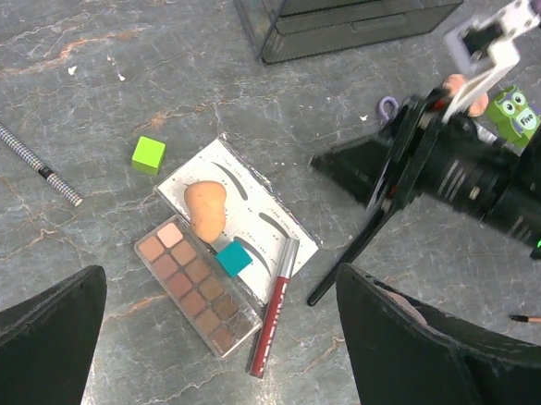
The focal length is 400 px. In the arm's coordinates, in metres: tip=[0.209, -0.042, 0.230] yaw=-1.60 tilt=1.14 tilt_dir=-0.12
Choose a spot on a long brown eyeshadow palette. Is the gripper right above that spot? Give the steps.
Long brown eyeshadow palette: pixel (197, 284)
Spot straight below the gripper: (174, 303)
Offset right in the picture ≈ 0.021 m
Offset up in the picture ≈ 0.018 m
Picture right, in the arm's axes = (cos(yaw), sin(yaw)) = (cos(-1.60), sin(-1.60)) = (-0.029, -1.000)
Picture up, in the arm's axes = (-sin(yaw), cos(yaw)) = (1.000, -0.029)
Move = offset right × picture right + offset up × picture up = 0.021 × (-0.029, -1.000) + 0.018 × (1.000, -0.029) = (0.017, -0.022) m
New position = tip + move = (0.209, -0.042) + (0.017, -0.022) = (0.226, -0.064) m
Length of the move = √(0.017² + (-0.022)²) = 0.028 m
Lined up (within 0.02 m)? 0.028 ≥ 0.02, so no
